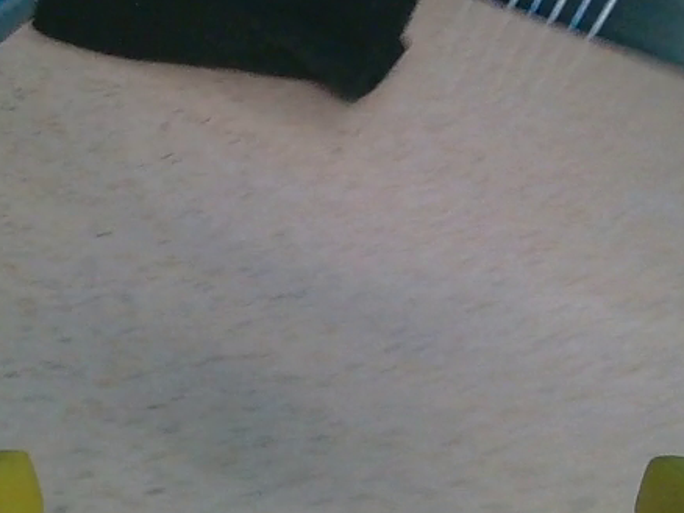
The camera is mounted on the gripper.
The camera is separated from the point at 570,258 by 361 mm.
Out of the point at 594,74 and the point at 489,456, closest to the camera is the point at 489,456.
Looking through the camera, the point at 319,33 is about 381 mm away.
